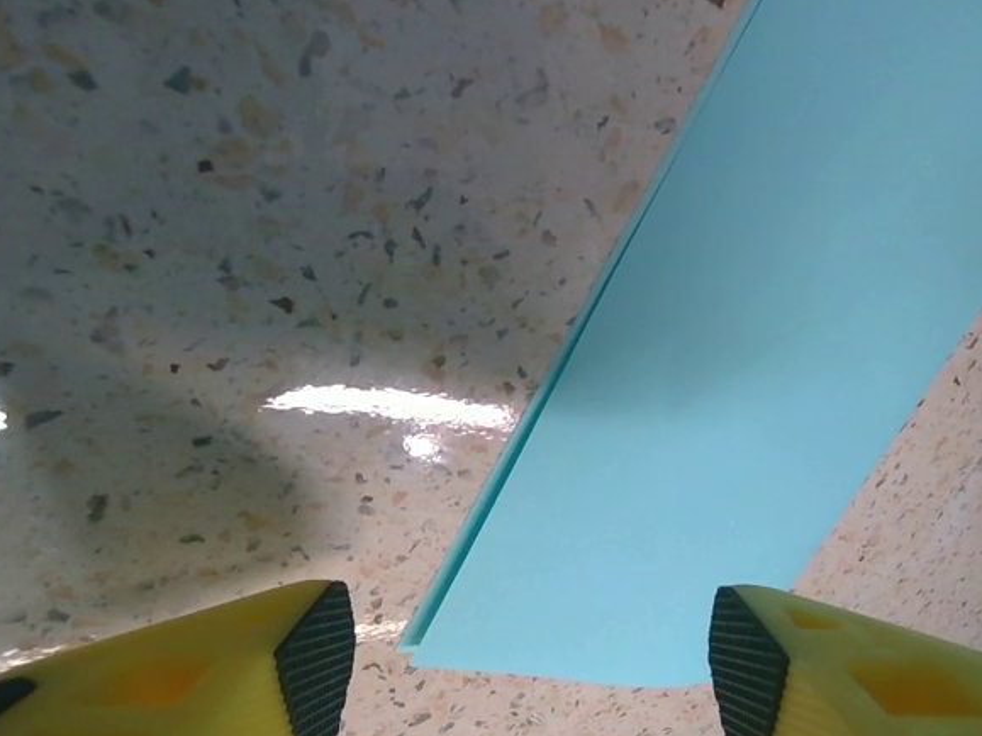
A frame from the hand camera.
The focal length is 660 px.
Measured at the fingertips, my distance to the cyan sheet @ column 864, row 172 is 9.3 cm.
